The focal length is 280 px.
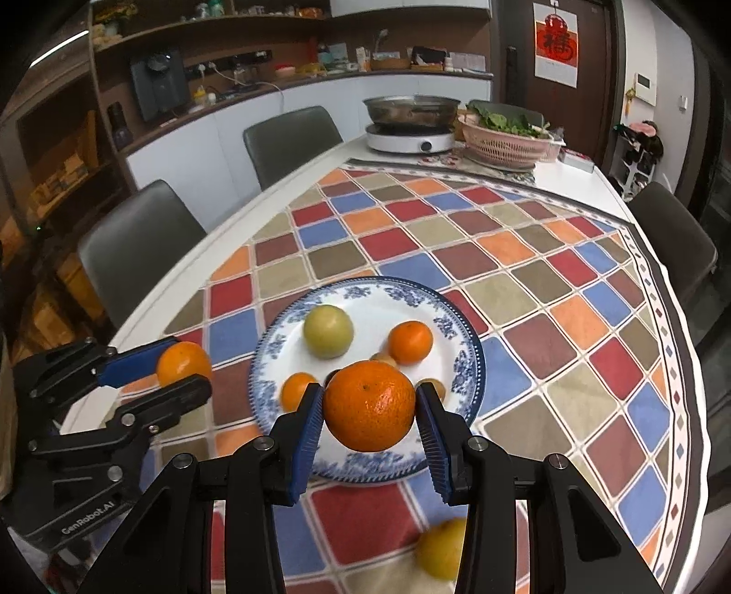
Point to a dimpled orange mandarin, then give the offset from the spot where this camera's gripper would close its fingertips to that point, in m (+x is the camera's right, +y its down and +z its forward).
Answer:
(370, 405), offset (-0.001, -0.001, -0.023)

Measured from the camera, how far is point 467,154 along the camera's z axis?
0.64 meters

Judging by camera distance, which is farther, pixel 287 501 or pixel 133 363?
pixel 133 363

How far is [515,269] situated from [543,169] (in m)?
0.52

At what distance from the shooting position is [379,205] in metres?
0.47

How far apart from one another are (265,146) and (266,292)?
63.6cm

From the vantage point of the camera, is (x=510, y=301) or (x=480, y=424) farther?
(x=510, y=301)

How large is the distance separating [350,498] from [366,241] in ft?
1.07

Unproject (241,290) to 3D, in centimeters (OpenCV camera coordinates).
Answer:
(-17.4, -3.3, 35.4)

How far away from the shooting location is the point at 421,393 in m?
0.11

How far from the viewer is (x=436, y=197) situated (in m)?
0.47

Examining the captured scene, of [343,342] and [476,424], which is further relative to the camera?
[343,342]

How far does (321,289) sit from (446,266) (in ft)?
0.52

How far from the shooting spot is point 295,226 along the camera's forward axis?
44.4cm

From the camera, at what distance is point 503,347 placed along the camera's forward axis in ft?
0.85

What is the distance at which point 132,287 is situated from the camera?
588 mm

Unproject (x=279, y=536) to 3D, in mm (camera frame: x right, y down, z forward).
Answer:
(-71, 175, 163)

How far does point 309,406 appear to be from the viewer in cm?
9.9
